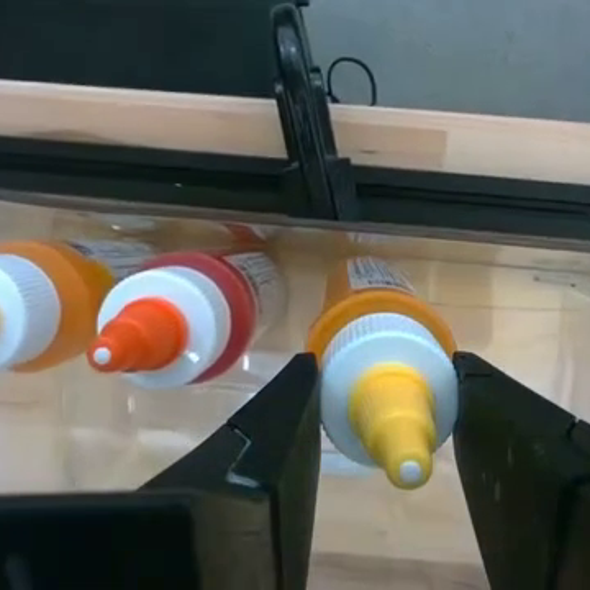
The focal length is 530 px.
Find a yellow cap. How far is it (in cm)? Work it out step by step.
Position in the image: (392, 402)
Endpoints: (353, 425), (435, 425)
Apparent span = 435 − 353 = 82 px
Real span ≈ 1.4 cm
Depth = focal length × real span ÷ apparent span = 530 × 1.4 ÷ 82 = 9.0 cm
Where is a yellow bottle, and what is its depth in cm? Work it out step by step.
Position in the image: (382, 344)
Endpoints: (322, 372), (454, 372)
Apparent span = 454 − 322 = 132 px
Real span ≈ 2.5 cm
Depth = focal length × real span ÷ apparent span = 530 × 2.5 ÷ 132 = 10.0 cm
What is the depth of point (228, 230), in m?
0.211
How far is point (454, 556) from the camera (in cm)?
22.5
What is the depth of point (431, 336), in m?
0.106
